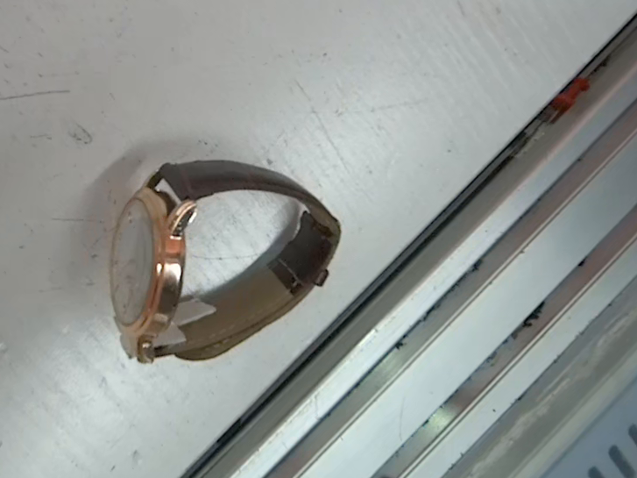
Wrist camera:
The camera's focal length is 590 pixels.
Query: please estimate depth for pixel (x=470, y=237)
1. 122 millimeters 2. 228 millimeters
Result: 2
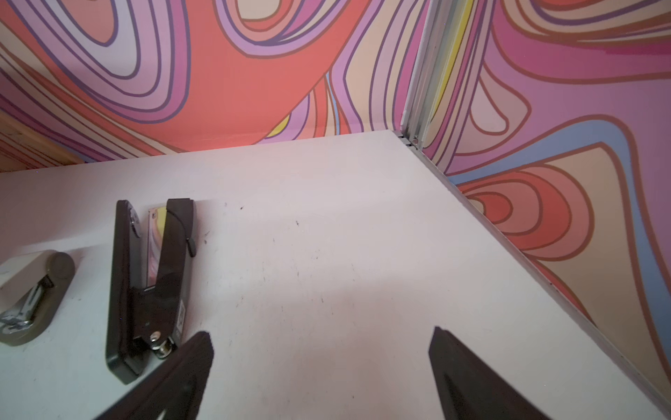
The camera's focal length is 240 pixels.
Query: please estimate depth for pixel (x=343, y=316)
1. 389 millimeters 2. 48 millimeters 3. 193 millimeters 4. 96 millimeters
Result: 3
